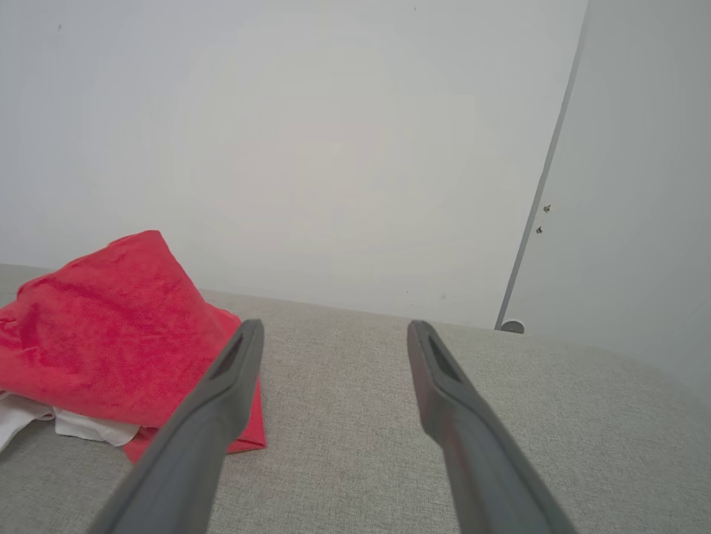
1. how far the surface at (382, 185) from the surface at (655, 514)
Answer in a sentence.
The real-world distance between the surface at (382, 185) and the surface at (655, 514) is approximately 19.1 inches.
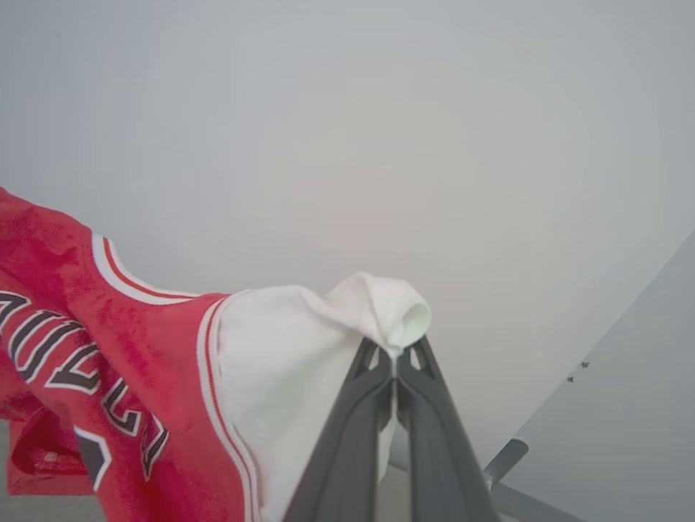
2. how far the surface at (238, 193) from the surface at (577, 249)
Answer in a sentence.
The real-world distance between the surface at (238, 193) and the surface at (577, 249) is approximately 16.1 inches.
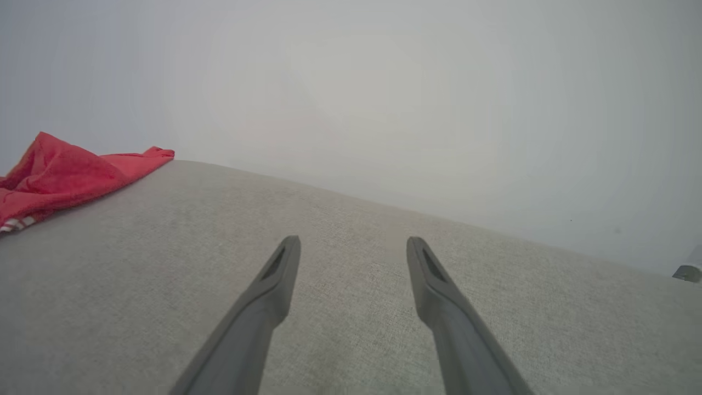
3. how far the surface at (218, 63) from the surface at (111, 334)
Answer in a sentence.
The real-world distance between the surface at (218, 63) and the surface at (111, 334) is approximately 23.4 inches.
